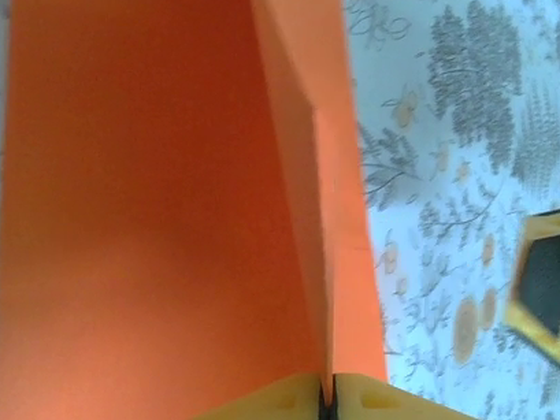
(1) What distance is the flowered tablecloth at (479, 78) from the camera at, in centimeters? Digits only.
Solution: 30
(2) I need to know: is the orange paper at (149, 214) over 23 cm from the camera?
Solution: No.
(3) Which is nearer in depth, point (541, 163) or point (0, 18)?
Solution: point (0, 18)
